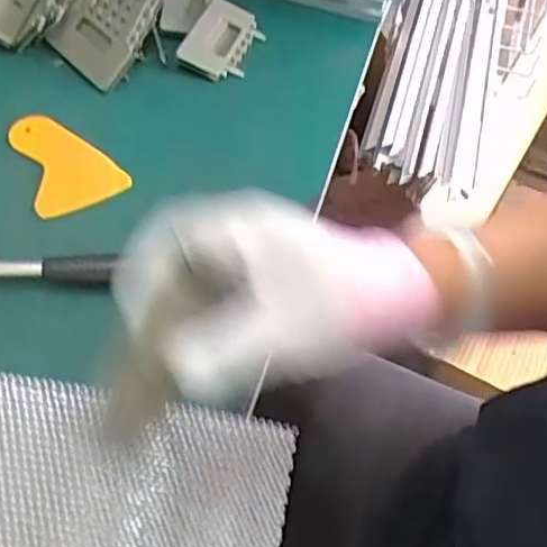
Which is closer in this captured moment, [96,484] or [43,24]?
[96,484]

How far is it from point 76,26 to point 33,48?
0.140 ft

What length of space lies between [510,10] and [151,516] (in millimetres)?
903

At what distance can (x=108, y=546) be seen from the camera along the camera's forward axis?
0.385 metres

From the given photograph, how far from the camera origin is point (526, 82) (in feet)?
3.136

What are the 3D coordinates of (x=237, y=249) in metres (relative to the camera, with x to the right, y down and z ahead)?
(-0.017, -0.011, 0.325)

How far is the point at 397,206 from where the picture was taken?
46.65 inches

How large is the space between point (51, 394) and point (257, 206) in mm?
185

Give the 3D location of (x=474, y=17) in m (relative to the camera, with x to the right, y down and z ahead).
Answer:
(0.285, -0.363, 1.000)

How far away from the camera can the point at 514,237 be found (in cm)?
133.7

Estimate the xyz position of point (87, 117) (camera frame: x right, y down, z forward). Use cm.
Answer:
(-15.4, -12.9, 57.7)

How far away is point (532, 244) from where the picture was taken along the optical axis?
1.339 m

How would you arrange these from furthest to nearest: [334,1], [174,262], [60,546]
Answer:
[334,1] > [60,546] > [174,262]

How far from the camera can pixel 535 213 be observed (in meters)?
1.301

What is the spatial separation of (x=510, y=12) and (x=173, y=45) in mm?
607

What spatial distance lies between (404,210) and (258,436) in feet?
2.721

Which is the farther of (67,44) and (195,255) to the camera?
(67,44)

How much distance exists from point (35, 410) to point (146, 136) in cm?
27.7

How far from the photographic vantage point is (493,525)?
30.2 cm

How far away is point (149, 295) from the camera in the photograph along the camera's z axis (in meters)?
0.296

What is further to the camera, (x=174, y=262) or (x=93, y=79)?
(x=93, y=79)

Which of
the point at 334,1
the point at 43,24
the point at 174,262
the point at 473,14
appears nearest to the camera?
the point at 174,262

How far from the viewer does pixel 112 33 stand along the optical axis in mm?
581
